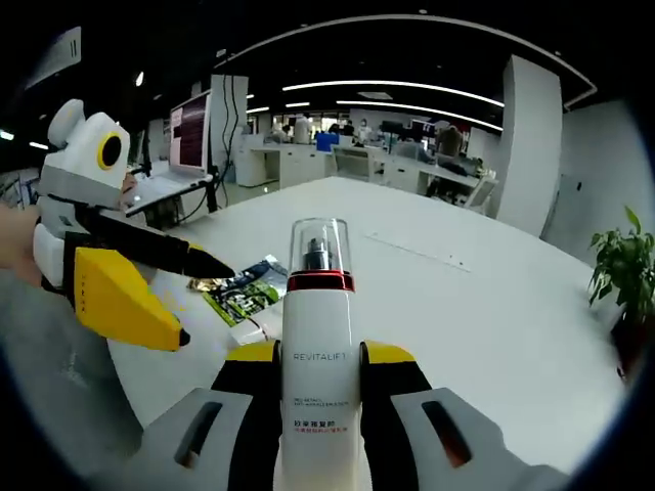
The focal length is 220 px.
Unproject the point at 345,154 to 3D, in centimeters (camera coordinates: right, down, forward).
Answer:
(22.1, -92.1, 202.9)

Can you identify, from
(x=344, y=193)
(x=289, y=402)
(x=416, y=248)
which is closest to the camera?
(x=289, y=402)

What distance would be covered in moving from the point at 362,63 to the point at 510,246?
459.8 cm

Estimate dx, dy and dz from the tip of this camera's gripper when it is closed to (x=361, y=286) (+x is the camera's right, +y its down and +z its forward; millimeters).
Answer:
(55, 14, 239)

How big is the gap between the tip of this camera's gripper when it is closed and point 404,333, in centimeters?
19.3

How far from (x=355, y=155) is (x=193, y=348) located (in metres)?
2.07

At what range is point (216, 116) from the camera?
3.60 m

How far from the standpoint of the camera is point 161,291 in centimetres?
31.0

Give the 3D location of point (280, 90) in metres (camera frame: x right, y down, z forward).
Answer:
(-1.153, -4.262, 4.704)

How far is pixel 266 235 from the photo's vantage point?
0.52 m

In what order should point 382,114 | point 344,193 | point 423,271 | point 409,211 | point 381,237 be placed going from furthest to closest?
point 382,114 > point 344,193 > point 409,211 > point 381,237 > point 423,271

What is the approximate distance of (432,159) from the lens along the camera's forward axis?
3.02m

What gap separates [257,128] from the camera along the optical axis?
16.566ft

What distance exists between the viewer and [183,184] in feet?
1.53

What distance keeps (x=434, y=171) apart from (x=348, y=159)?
1026 millimetres

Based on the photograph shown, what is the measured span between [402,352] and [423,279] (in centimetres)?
34.1

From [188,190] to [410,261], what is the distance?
1.862 feet

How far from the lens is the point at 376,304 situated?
1.078 feet

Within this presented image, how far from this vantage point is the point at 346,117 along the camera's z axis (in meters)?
5.38

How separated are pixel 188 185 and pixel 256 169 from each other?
11.701 feet

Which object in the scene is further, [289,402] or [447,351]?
[447,351]

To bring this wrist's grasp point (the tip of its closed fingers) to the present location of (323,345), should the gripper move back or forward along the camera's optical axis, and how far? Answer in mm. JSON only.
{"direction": "back", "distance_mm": 37}

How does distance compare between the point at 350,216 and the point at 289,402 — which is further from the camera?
the point at 350,216

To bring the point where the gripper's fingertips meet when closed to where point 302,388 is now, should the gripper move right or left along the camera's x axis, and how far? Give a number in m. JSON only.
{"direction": "left", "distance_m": 0.020}

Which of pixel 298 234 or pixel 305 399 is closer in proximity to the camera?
pixel 305 399

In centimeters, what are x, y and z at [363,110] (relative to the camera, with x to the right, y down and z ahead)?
(116.3, -390.5, 527.1)

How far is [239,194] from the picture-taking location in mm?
3388
